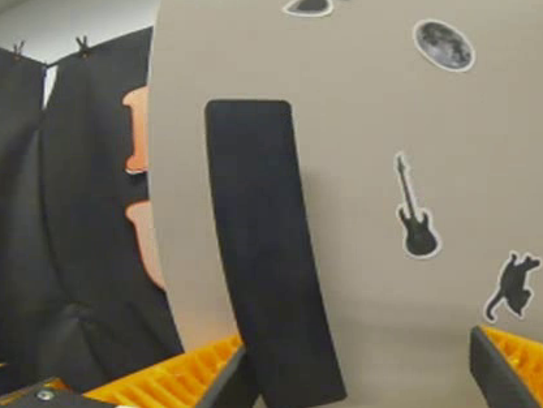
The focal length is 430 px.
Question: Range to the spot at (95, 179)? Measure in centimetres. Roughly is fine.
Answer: Somewhere near 79 centimetres.

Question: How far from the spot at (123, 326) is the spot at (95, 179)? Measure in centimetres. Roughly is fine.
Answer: I get 33 centimetres.

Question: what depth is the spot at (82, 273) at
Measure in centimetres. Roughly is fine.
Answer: It's 76 centimetres away.

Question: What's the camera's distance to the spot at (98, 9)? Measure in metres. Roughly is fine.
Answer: I'd say 1.76 metres.

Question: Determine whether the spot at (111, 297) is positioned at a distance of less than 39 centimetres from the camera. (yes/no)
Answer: no

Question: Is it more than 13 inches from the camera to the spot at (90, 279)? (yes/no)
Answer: yes

